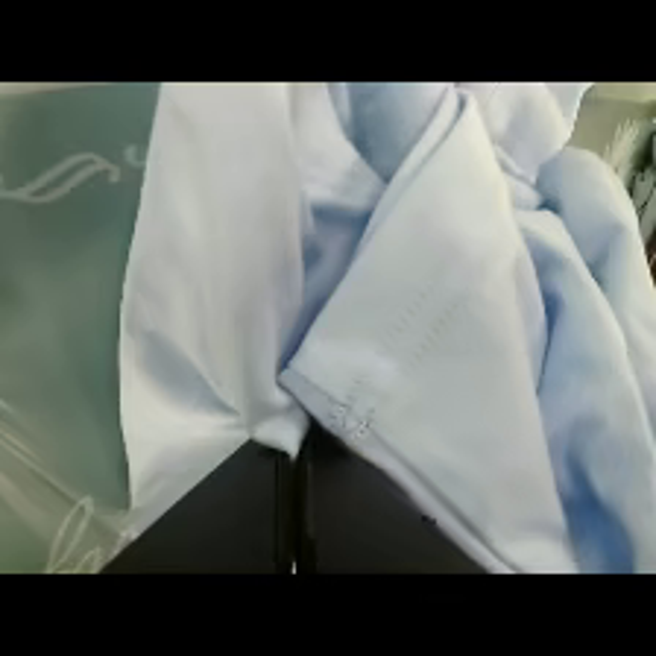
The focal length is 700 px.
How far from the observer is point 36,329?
0.560 feet

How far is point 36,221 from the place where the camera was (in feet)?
0.53

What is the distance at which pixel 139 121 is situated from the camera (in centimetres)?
17.3

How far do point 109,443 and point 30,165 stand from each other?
85mm

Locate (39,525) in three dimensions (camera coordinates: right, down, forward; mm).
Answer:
(-73, 51, 194)

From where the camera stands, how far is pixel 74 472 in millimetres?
198

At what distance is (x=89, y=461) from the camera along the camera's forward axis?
0.660 feet

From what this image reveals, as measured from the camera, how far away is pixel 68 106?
0.16m

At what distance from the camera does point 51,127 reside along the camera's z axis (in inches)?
6.10

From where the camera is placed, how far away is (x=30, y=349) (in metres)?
0.17

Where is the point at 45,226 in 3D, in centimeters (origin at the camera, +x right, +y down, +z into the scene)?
(-6.0, -2.6, 16.3)

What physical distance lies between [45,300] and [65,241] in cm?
1.5

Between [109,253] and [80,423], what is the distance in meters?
0.05

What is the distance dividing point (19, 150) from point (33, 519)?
0.10m

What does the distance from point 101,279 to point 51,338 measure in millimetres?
19

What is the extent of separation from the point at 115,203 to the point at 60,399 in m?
0.05

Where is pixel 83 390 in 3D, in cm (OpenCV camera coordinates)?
(-6.0, 1.4, 19.0)

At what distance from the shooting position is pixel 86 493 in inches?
8.06
